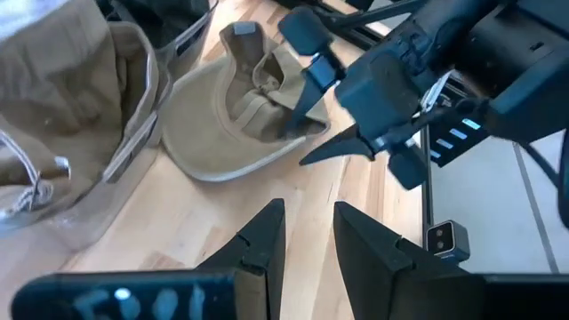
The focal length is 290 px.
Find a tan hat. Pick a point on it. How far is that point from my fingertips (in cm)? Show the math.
Where the fingertips would meet: at (313, 212), depth ≈ 11.0 cm
Tan hat: at (234, 98), depth ≈ 43.3 cm
Ahead = object depth − fingertip depth = 43.3 − 11.0 = 32.3 cm
Right of the fingertips ≈ -8.9 cm
Down from the fingertips ≈ -11.6 cm
Distance = √(ahead² + right² + down²) = √(32.3² + (-8.9)² + (-11.6)²) = 35.5 cm
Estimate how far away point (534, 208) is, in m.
2.171
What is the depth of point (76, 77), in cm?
22.2
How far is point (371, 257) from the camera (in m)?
0.072
